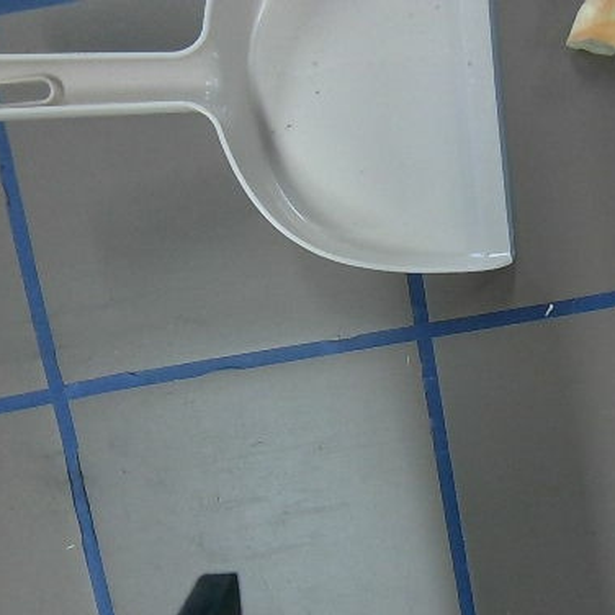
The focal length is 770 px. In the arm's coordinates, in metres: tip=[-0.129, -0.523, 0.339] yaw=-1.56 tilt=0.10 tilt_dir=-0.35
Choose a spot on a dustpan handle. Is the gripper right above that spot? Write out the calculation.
Dustpan handle: at (157, 82)
Going straight down, the gripper lands at: (427, 390)
Error right in the picture: about -0.143 m
Error up in the picture: about 0.177 m
Picture right, in the arm's axes = (cos(yaw), sin(yaw)) = (cos(-1.56), sin(-1.56)) = (0.011, -1.000)
Picture up, in the arm's axes = (-sin(yaw), cos(yaw)) = (1.000, 0.011)
Move = error right * picture right + error up * picture up = -0.143 * (0.011, -1.000) + 0.177 * (1.000, 0.011) = (0.175, 0.145) m
Goal = tip + move = (-0.129, -0.523) + (0.175, 0.145) = (0.046, -0.378) m
Distance to move = sqrt(0.175^2 + 0.145^2) = 0.227 m
Lined up (within 0.02 m)? 0.227 >= 0.02, so no
